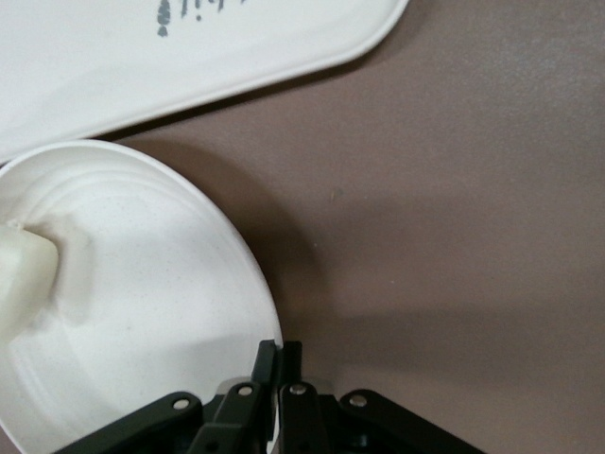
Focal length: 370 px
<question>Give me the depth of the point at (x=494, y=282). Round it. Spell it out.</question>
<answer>fifteen centimetres</answer>
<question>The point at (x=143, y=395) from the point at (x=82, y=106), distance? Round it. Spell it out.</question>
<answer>sixteen centimetres</answer>
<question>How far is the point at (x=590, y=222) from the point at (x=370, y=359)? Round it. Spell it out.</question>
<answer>eleven centimetres</answer>
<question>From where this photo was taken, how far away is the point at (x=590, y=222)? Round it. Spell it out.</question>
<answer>fourteen centimetres</answer>
